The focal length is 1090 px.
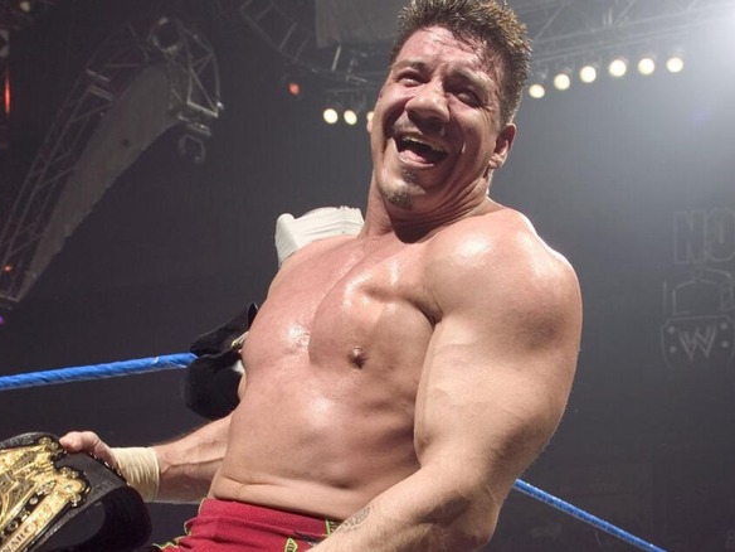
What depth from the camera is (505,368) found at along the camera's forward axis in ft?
3.79

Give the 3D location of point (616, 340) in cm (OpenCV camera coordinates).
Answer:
(134, 35, 595)

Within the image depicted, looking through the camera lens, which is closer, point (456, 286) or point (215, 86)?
point (456, 286)

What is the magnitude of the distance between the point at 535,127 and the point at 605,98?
0.41m

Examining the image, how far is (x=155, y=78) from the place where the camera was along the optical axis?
617 centimetres

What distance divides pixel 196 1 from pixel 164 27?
294 millimetres

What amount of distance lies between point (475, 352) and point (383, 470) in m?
0.18

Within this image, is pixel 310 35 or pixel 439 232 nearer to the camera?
pixel 439 232

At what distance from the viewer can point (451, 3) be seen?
4.69 feet

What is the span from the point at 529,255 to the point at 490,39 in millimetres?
339

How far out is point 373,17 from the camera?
5.33 metres

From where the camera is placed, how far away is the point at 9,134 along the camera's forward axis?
22.0 ft

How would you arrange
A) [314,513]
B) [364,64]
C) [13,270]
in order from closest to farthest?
[314,513]
[364,64]
[13,270]

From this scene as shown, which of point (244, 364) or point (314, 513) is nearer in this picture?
point (314, 513)

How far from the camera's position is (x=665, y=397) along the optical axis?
587cm

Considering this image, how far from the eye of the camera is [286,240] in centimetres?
192

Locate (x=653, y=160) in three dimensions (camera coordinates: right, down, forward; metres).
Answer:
(1.54, -0.62, 5.94)

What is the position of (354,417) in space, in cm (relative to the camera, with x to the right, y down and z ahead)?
(-2, 16, 123)

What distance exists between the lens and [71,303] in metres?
7.08

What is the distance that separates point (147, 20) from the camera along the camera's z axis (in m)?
6.23

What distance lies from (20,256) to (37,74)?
3.76 feet

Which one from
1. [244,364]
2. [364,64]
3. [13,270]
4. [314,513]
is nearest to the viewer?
[314,513]

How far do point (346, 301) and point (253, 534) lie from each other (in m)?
0.29
